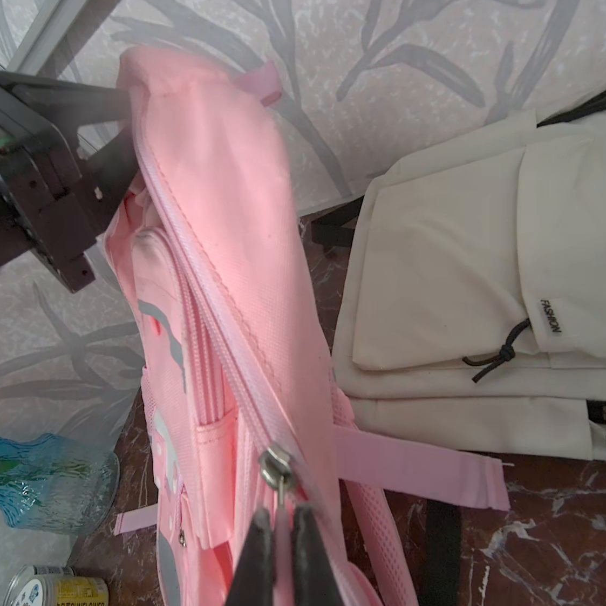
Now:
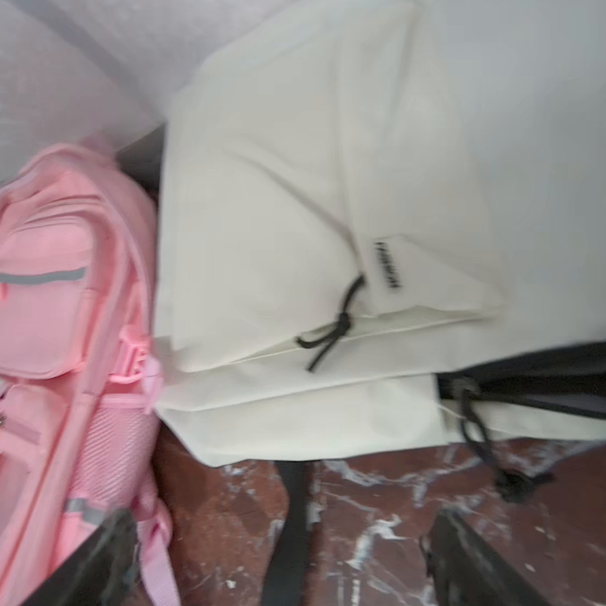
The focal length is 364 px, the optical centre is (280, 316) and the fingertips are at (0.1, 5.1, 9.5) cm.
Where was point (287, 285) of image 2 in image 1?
[459, 320]
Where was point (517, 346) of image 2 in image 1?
out of view
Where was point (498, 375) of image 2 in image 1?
out of view
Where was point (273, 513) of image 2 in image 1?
[414, 499]
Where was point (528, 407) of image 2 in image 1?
out of view
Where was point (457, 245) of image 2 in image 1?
out of view
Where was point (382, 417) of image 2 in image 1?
[537, 425]
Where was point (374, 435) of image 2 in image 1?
[529, 437]
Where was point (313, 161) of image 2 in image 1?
[489, 239]
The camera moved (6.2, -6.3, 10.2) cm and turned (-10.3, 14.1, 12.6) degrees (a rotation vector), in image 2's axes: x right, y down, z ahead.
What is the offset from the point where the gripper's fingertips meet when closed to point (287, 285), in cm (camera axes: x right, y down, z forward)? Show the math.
Same point in image 1: (459, 320)
Lens distortion: small
Corrected for the turn = (459, 320) rotated by (10.3, -14.1, -12.6) degrees = (351, 229)
Disparity in x = 351 − 287 = 64 px
Pixels from centre = 351 − 280 = 71 px
Depth = (focal length × move right − pixels from centre × move ahead) / disparity = (364 × 6.2 − 71 × 10.2) / 64 = (2256.8 − 724.2) / 64 = 1532.6 / 64 = 23.9 cm
Right of the camera ≈ 0.5 cm
Down from the camera ≈ -1.9 cm
Offset = (right, down, depth) − fingertips = (0.5, -1.9, 23.9) − (0.1, 5.1, 9.5) = (0.4, -7.0, 14.4) cm
Between the fingers? no
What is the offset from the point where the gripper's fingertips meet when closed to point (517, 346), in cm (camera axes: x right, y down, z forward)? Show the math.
Same point in image 1: out of view, so can't triangulate
Depth ≈ 17.7 cm
Right of the camera = (x − centre x) × depth / focal length = (517 − 280) × 17.7 / 364 = 11.5 cm
Down from the camera = (y − centre y) × depth / focal length = (346 − 316) × 17.7 / 364 = 1.5 cm
Offset = (right, down, depth) − fingertips = (11.5, 1.5, 17.7) − (0.1, 5.1, 9.5) = (11.4, -3.6, 8.2) cm
Between the fingers? no
